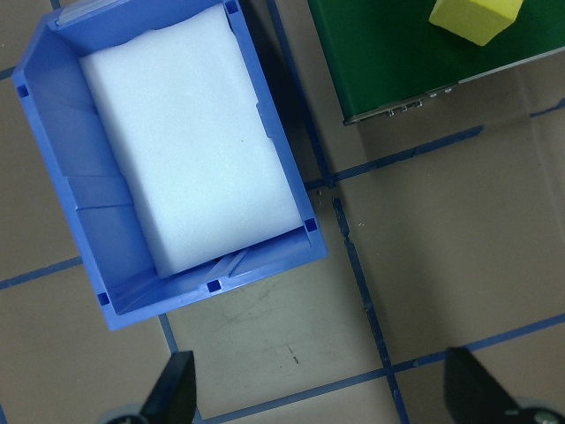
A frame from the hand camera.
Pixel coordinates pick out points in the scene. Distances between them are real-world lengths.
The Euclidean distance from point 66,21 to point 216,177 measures 0.214 meters.
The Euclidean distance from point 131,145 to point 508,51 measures 0.386 meters.
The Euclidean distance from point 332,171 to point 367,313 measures 0.170 meters.
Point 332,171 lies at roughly 0.467 meters from the camera.
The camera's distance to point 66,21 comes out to 0.407 meters.
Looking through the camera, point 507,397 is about 0.111 meters away.
